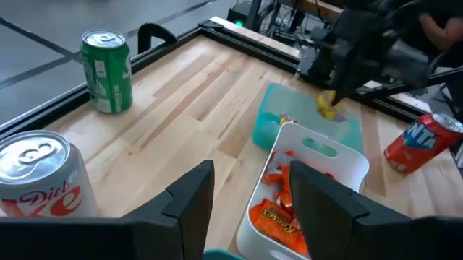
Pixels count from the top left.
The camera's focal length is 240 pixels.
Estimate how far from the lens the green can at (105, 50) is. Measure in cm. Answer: About 31.5 cm from the camera.
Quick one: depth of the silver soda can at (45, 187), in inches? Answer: The silver soda can at (45, 187) sits about 7.0 in away.
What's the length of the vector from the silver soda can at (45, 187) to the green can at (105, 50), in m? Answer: It comes to 0.208 m.
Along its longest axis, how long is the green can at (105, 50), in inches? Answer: 5.0 in end to end.
